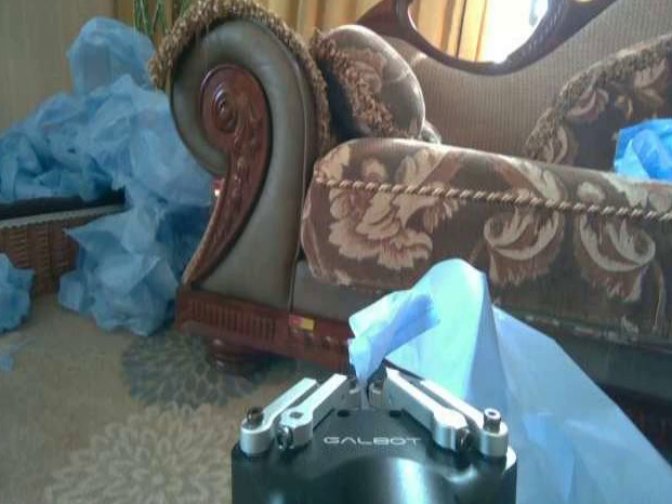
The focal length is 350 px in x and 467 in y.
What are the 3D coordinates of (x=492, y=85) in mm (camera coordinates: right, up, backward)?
(638, 507, -1416)

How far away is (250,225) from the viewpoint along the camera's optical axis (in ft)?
2.488

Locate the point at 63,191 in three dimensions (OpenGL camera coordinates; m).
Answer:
(-0.795, 0.132, -1.039)

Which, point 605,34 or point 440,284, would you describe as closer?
point 440,284

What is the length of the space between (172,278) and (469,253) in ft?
2.467

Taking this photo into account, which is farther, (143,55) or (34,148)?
(143,55)

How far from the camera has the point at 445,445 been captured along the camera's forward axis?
12.1cm

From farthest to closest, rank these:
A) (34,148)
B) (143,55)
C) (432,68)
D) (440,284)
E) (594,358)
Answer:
1. (432,68)
2. (143,55)
3. (34,148)
4. (594,358)
5. (440,284)

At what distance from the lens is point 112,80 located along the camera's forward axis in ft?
3.943

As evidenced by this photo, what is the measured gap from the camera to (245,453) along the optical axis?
0.130 meters

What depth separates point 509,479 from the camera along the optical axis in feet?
0.375

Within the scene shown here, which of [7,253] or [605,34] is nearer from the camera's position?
[7,253]

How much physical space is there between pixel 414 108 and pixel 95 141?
2.986 ft

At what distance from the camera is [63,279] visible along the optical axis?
98.8 centimetres

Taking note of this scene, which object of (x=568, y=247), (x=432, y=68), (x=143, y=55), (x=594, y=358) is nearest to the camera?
(x=568, y=247)

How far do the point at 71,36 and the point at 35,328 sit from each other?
4.408 ft

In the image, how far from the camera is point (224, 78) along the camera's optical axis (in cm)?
70.5

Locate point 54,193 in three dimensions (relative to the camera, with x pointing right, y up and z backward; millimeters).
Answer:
(-809, 127, -1026)

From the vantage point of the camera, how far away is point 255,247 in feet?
2.510

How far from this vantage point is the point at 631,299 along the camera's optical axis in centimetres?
59.1

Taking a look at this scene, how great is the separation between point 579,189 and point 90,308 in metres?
1.154

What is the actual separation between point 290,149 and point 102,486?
551mm

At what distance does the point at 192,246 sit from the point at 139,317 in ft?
0.770
